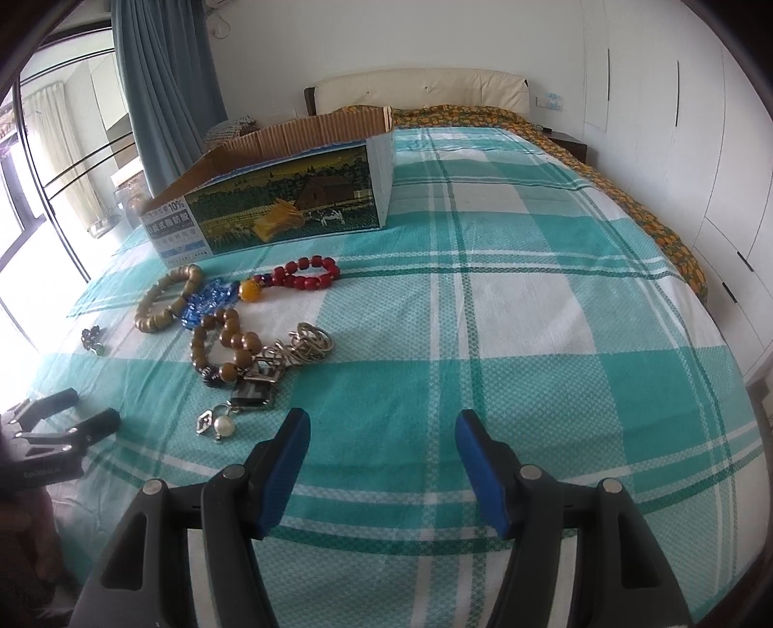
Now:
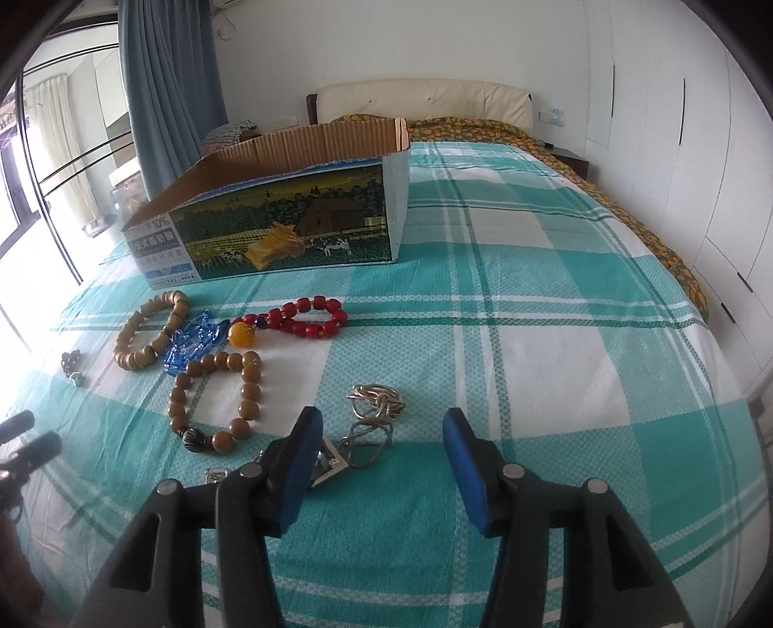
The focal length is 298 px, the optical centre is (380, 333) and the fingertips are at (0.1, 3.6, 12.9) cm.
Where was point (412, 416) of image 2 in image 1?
[392, 341]
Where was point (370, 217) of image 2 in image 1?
[358, 190]
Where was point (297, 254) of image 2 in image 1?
[298, 226]
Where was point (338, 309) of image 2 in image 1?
[332, 265]
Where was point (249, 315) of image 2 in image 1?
[256, 275]
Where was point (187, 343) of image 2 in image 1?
[203, 302]
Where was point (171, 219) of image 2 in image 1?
[186, 201]
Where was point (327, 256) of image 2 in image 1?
[324, 226]
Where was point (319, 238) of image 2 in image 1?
[316, 211]
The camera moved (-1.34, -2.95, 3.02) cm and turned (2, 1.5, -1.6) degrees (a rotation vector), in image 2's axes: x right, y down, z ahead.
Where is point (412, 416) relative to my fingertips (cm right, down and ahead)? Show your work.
In image 1: (392, 341)
Lens distortion: small
Corrected for the turn = (392, 341) rotated by (-2, -1.5, 1.6) degrees = (384, 352)
Parallax in y = 352 - 416 = -64 px
Pixels from centre = 352 - 333 = 19 px
Depth = (focal length · move down - pixels from centre · move ahead) / parallax = (298 · (-2.95) - 19 · 3.02) / (-64) = (-879.1 - 57.38) / (-64) = -936.48 / (-64) = 14.6 cm
Right of the camera = (x - centre x) · depth / focal length = (412 - 380) · 14.6 / 298 = 1.6 cm
Down from the camera = (y - centre y) · depth / focal length = (416 - 333) · 14.6 / 298 = 4.1 cm
From the fingertips = (right, down, depth) - fingertips = (1.6, 4.1, 14.6) - (0.1, 3.6, 12.9) = (1.5, 0.5, 1.7) cm
Is that point where the fingertips would close? maybe
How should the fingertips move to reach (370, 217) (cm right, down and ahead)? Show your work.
In image 1: (358, 190)
Lens distortion: small
Corrected for the turn = (358, 190) rotated by (-2, -1.5, 1.6) degrees = (354, 202)
Parallax in x = 354 - 370 = -16 px
Pixels from centre = 354 - 380 = -26 px
Depth = (focal length · move right - pixels from centre · move ahead) / parallax = (298 · (-1.34) - (-26) · 3.02) / (-16) = (-399.32 - (-78.52)) / (-16) = -320.8 / (-16) = 20.1 cm
Right of the camera ≈ -0.8 cm
Down from the camera ≈ -8.3 cm
From the fingertips = (right, down, depth) - fingertips = (-0.8, -8.3, 20.1) - (0.1, 3.6, 12.9) = (-0.9, -11.9, 7.2) cm
Is that point where the fingertips would close? no
